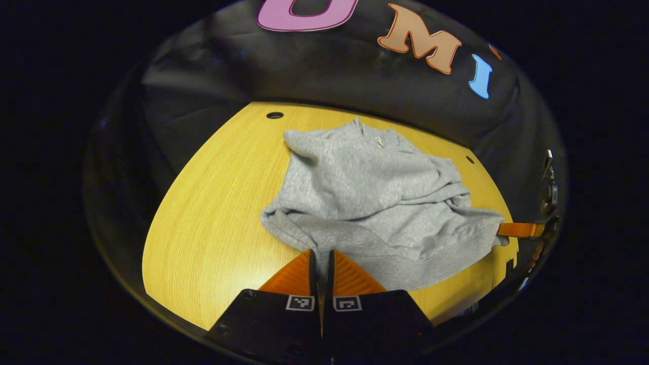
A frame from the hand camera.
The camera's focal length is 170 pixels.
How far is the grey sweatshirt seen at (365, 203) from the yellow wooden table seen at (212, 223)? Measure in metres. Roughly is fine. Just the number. 0.24
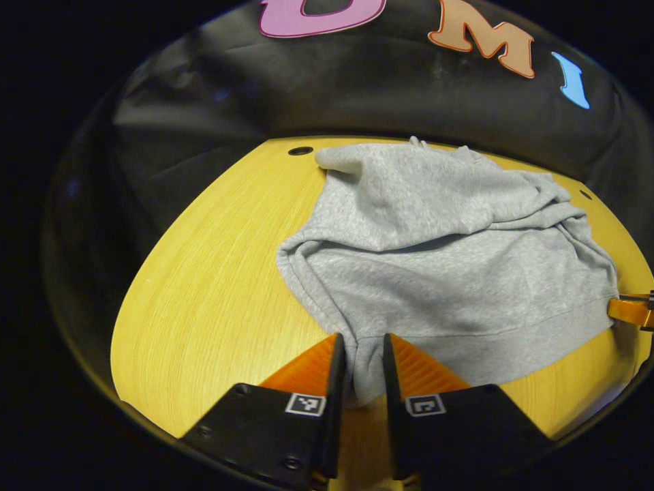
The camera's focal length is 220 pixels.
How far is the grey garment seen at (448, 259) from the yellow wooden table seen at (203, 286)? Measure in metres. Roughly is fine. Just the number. 0.25
